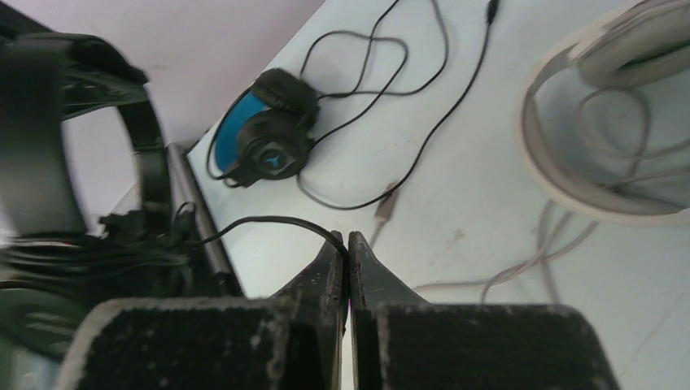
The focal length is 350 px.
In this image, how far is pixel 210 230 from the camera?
0.591m

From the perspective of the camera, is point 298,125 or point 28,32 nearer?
point 28,32

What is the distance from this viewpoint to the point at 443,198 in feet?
1.279

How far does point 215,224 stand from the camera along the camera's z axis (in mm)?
598

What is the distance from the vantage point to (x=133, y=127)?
248mm

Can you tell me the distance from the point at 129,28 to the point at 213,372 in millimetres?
728

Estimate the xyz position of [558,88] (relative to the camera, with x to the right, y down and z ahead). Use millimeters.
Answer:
(222, -113, 366)

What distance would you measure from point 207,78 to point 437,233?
572mm

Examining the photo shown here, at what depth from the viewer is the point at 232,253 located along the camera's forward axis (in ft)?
1.751

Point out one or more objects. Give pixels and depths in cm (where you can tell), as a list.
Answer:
- blurred black headphones [50, 162]: 13.0 cm
- blue headband [232, 127]
- white-grey headphones [566, 174]: 29.1 cm

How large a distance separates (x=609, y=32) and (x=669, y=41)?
0.136ft

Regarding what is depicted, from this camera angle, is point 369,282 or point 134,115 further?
point 134,115

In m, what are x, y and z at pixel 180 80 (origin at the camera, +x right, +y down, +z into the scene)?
(-0.329, -0.227, 0.682)

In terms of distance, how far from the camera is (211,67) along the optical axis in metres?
0.695

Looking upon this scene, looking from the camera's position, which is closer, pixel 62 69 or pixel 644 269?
pixel 62 69

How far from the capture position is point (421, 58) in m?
0.476

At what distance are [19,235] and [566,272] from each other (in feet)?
1.206

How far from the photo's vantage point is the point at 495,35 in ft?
1.407
